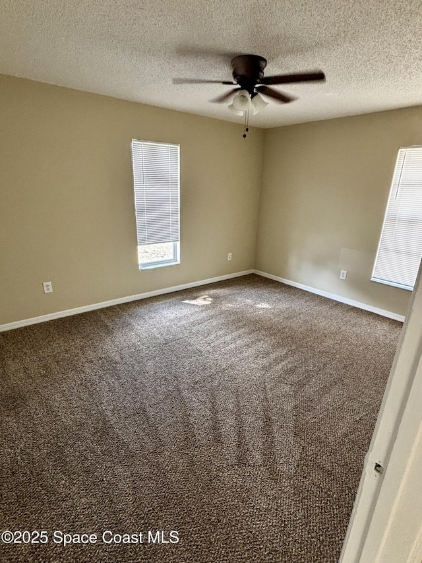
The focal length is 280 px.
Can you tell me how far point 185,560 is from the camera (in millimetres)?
1164

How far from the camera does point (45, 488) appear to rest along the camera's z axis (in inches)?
55.6

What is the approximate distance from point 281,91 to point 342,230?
6.24ft

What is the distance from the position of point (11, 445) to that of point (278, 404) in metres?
1.70

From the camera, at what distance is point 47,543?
121 cm

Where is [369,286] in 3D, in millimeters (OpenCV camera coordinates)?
(2000, 67, 3516)

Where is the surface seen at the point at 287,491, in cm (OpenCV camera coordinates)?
(39, 108, 143)

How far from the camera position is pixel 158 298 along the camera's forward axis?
12.4ft

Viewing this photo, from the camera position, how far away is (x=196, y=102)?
3004 millimetres

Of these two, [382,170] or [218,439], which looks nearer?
[218,439]

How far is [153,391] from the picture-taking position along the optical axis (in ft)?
6.89

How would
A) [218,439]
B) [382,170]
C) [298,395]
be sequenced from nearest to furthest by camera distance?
[218,439] < [298,395] < [382,170]

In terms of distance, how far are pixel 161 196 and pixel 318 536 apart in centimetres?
335

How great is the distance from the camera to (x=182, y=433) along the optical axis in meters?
1.75

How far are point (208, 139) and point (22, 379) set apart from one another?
3.43 metres

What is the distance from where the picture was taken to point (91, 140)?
290cm

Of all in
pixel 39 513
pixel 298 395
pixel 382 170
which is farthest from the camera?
pixel 382 170

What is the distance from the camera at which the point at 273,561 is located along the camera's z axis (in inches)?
45.9

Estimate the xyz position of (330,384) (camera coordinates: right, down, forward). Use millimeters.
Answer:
(955, 821, 2225)

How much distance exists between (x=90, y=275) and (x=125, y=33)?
232 cm

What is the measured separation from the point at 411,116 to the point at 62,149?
3569mm

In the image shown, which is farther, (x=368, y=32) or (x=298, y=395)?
(x=298, y=395)

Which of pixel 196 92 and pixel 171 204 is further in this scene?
pixel 171 204
